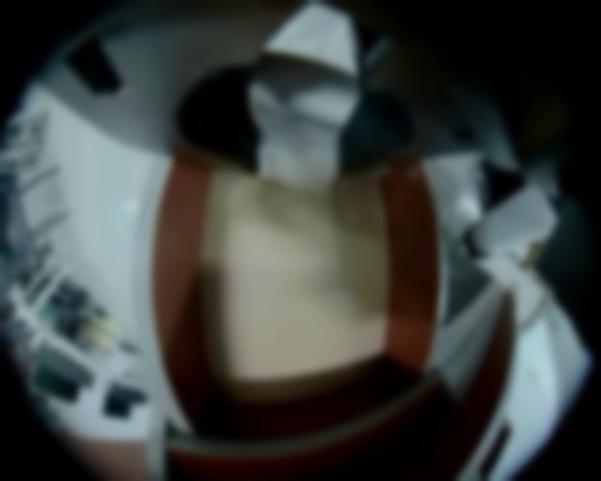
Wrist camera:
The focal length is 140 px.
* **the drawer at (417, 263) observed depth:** 10.5 cm
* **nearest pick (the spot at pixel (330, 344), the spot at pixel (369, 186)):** The spot at pixel (330, 344)
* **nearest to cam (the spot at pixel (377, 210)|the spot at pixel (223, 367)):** The spot at pixel (223, 367)
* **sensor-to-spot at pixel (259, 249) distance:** 10.6 cm
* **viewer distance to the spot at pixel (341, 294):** 11.8 cm
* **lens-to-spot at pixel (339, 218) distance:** 12.5 cm
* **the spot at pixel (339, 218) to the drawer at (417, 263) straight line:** 8.3 cm
